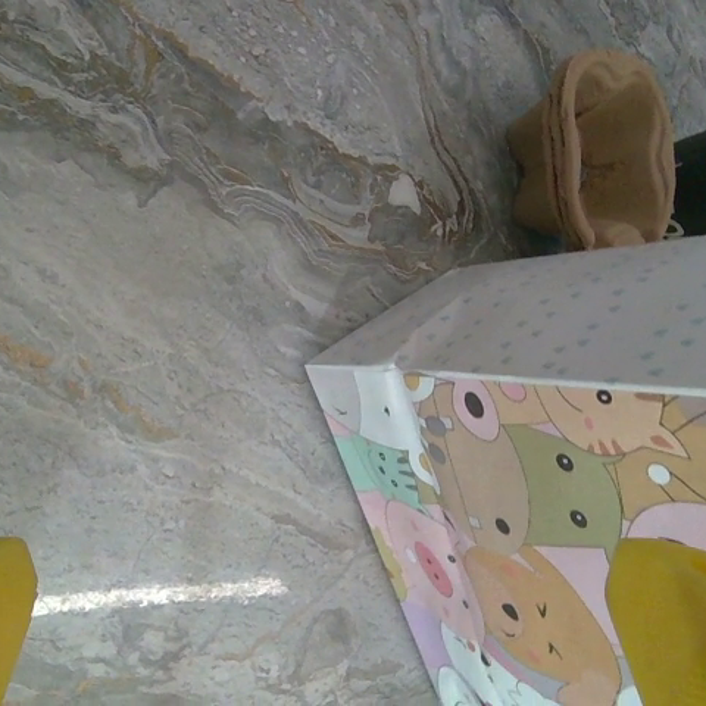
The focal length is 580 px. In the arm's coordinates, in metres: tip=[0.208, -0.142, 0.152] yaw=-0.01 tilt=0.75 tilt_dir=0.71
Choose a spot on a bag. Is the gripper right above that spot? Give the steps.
Bag: pixel (555, 441)
Spot straight below the gripper: (98, 456)
Error right in the picture ≈ 0.092 m
Error up in the picture ≈ 0.012 m
Picture right, in the arm's axes = (cos(yaw), sin(yaw)) = (cos(-0.01), sin(-0.01)) = (1.000, -0.010)
Picture up, in the arm's axes = (-sin(yaw), cos(yaw)) = (0.010, 1.000)
Move = error right × picture right + error up × picture up = 0.092 × (1.000, -0.010) + 0.012 × (0.010, 1.000) = (0.092, 0.011) m
Goal = tip + move = (0.208, -0.142) + (0.092, 0.011) = (0.300, -0.131) m
Length of the move = √(0.092² + 0.011²) = 0.093 m
Lined up (within 0.02 m)? 0.093 ≥ 0.02, so no
